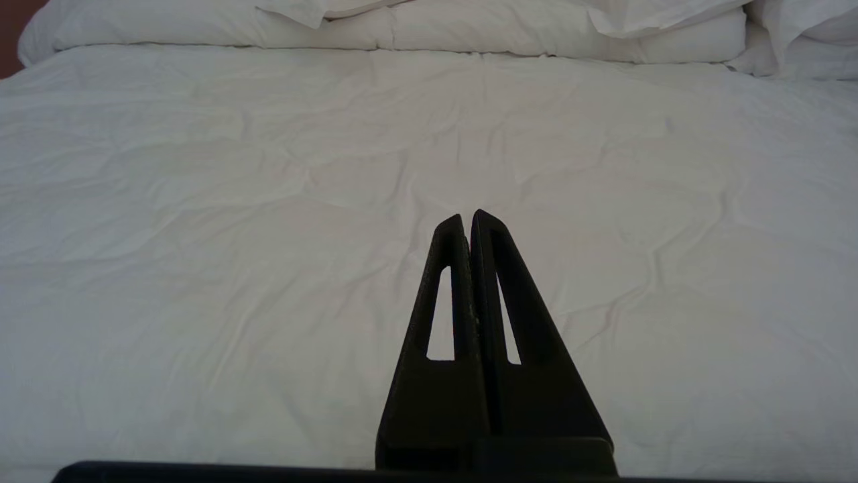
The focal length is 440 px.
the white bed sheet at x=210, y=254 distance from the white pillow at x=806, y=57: 1.290 m
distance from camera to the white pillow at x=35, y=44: 0.960 m
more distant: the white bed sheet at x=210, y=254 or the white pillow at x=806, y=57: The white pillow
